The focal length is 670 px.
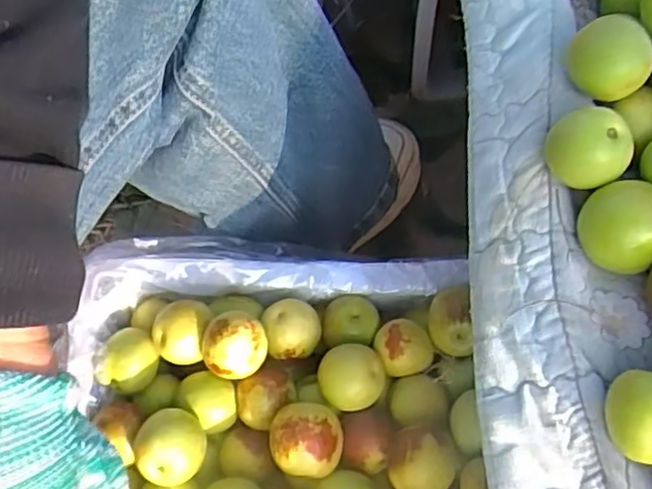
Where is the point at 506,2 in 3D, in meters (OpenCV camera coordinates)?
(0.089, -0.119, 0.331)

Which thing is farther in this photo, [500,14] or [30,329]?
[500,14]

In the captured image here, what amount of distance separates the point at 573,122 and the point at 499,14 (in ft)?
0.267

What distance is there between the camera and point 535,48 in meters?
0.318

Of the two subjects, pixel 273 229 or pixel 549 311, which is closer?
pixel 549 311

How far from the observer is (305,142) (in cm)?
46.7

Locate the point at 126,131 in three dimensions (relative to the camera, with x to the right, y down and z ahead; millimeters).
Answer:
(-90, -51, 302)

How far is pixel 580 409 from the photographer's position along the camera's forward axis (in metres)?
0.273

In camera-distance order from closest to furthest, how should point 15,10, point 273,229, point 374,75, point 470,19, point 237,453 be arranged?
point 15,10
point 470,19
point 237,453
point 273,229
point 374,75

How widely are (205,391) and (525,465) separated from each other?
0.198 m

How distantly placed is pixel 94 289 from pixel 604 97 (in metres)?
0.308

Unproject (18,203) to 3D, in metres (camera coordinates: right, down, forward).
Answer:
(-0.093, -0.012, 0.202)

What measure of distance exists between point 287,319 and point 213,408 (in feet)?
0.227

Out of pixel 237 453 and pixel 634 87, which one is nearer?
pixel 634 87

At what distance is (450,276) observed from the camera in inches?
16.68

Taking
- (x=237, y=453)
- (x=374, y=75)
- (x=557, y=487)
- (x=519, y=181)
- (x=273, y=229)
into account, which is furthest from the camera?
(x=374, y=75)

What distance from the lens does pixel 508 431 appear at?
0.928 ft

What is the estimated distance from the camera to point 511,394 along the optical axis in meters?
0.289

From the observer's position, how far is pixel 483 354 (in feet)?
0.978

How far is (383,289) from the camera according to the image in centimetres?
42.7

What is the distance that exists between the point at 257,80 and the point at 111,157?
0.319ft

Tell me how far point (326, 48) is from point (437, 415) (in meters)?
0.235

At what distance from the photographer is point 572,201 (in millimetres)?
295
